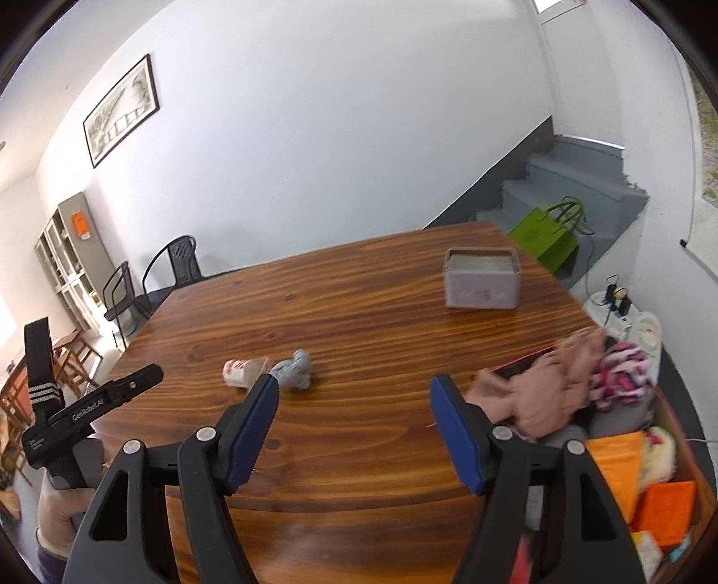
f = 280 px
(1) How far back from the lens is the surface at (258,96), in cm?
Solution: 134.3 centimeters.
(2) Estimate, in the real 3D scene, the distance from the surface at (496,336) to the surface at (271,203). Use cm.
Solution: Close to 183.9 centimeters.
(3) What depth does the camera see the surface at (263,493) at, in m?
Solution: Roughly 0.218 meters from the viewpoint.
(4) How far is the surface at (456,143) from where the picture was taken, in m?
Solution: Close to 1.418 meters.
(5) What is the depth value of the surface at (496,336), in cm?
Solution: Approximately 31.7 centimeters.
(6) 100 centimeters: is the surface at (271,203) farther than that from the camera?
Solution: Yes.
